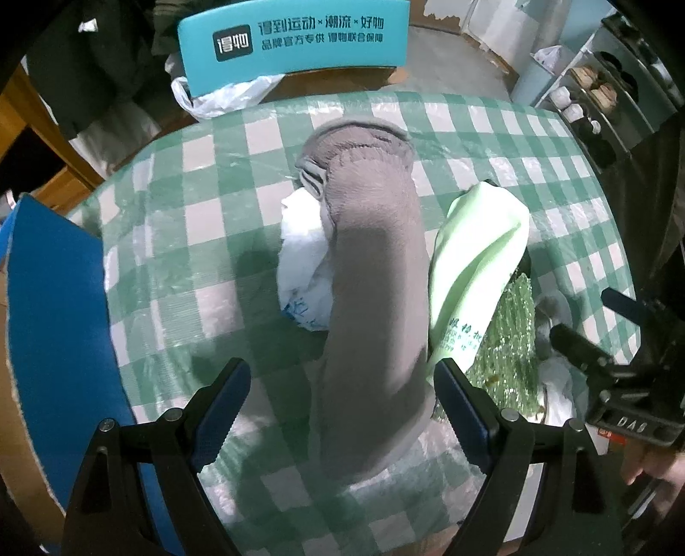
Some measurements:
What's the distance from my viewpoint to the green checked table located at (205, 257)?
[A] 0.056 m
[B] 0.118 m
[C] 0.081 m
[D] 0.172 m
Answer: D
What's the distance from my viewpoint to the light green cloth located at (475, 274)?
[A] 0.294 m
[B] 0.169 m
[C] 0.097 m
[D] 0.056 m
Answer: B
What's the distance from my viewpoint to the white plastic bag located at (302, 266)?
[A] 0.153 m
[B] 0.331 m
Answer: A
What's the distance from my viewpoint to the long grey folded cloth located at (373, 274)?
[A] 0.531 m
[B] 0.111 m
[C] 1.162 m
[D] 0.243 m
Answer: B
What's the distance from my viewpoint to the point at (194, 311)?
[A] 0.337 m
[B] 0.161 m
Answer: B
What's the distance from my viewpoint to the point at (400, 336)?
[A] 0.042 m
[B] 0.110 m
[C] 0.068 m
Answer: B
